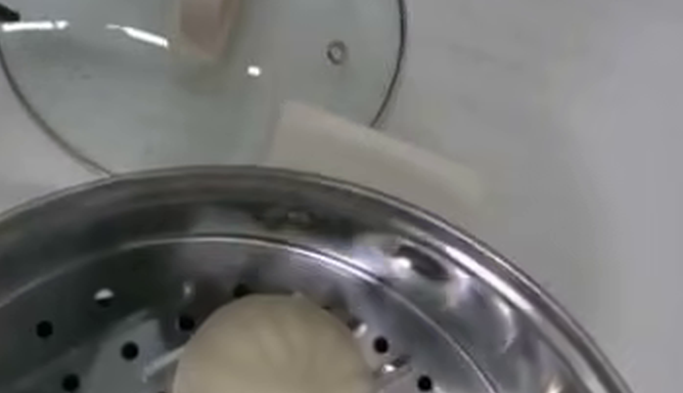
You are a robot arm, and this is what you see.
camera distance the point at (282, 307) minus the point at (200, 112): -0.178 metres.
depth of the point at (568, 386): 0.211 metres.
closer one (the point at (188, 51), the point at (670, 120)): The point at (188, 51).
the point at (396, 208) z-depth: 0.239 metres.
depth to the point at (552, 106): 0.502 metres.
